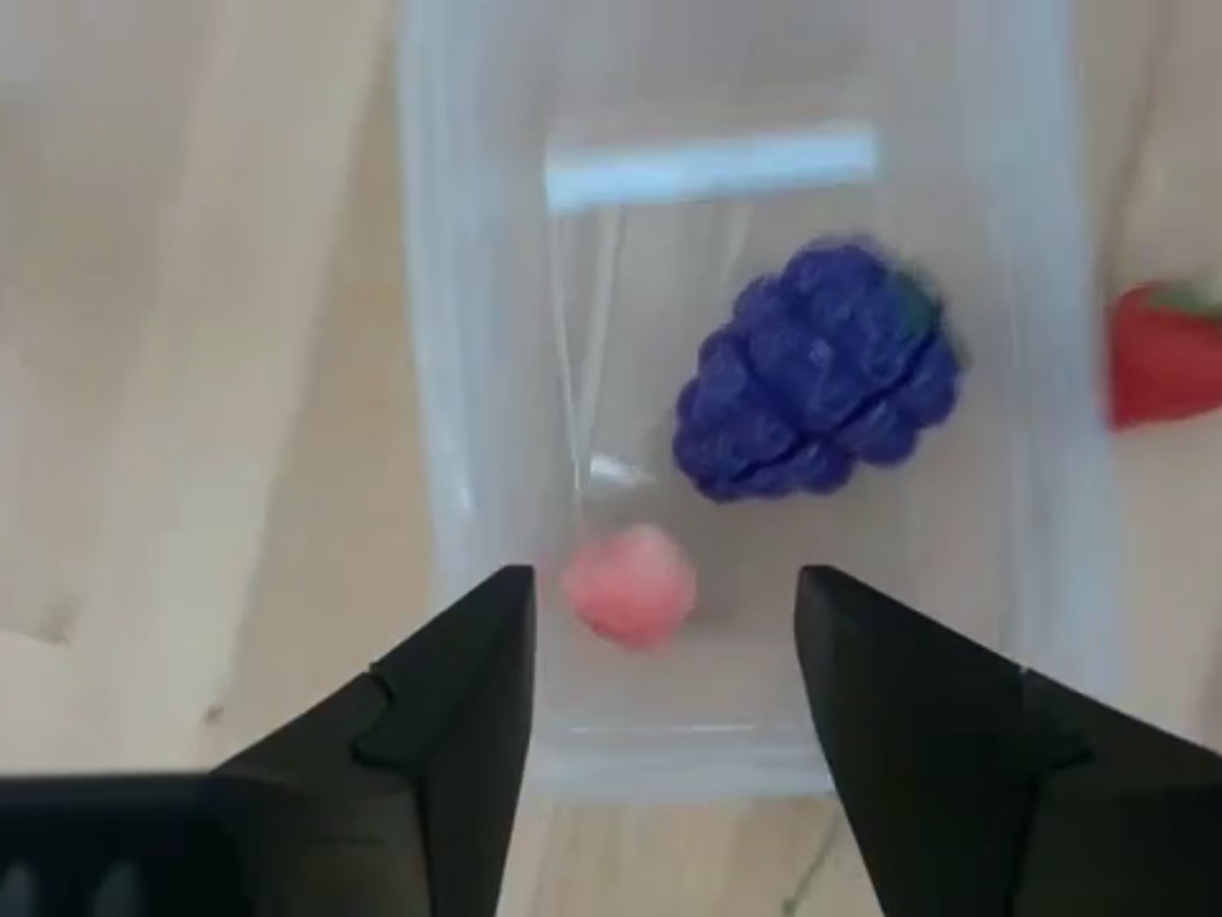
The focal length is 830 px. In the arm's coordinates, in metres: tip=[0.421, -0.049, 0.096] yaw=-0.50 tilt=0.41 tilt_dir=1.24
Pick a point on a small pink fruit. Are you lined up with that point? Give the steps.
Small pink fruit: pixel (630, 584)
Spot straight below the gripper: (668, 569)
Gap right in the image ~ -0.008 m
Gap up in the image ~ -0.003 m
Image right, in the arm's axes = (cos(yaw), sin(yaw)) = (cos(-0.50), sin(-0.50)) = (0.878, -0.479)
Image up, in the arm's axes = (-sin(yaw), cos(yaw)) = (0.479, 0.878)
Move = gap right * image right + gap up * image up = -0.008 * (0.878, -0.479) + (-0.003) * (0.479, 0.878) = (-0.008, 0.001) m
Goal = tip + move = (0.421, -0.049) + (-0.008, 0.001) = (0.413, -0.048) m
Distance to move = sqrt((-0.008)**2 + 0.001**2) = 0.008 m
Lined up (within 0.02 m)? 0.008 < 0.02, so yes
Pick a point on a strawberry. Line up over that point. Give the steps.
Strawberry: pixel (1177, 357)
Spot straight below the gripper: (668, 569)
Gap right in the image ~ 0.105 m
Gap up in the image ~ 0.044 m
Image right, in the arm's axes = (cos(yaw), sin(yaw)) = (cos(-0.50), sin(-0.50)) = (0.878, -0.479)
Image up, in the arm's axes = (-sin(yaw), cos(yaw)) = (0.479, 0.878)
Move = gap right * image right + gap up * image up = 0.105 * (0.878, -0.479) + 0.044 * (0.479, 0.878) = (0.113, -0.012) m
Goal = tip + move = (0.421, -0.049) + (0.113, -0.012) = (0.534, -0.061) m
Distance to move = sqrt(0.113**2 + (-0.012)**2) = 0.114 m
Lined up to begin with (within 0.02 m)? 0.114 >= 0.02, so no
